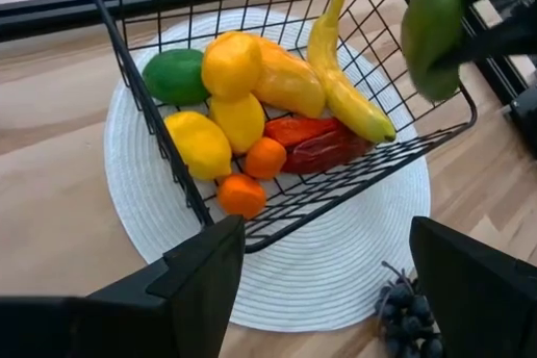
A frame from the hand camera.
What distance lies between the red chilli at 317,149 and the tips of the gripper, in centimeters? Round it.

24cm.

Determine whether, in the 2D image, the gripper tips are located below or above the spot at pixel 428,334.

Above.

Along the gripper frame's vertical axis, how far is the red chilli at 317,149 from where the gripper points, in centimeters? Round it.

Down 4cm.

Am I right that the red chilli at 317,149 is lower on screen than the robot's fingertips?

No.

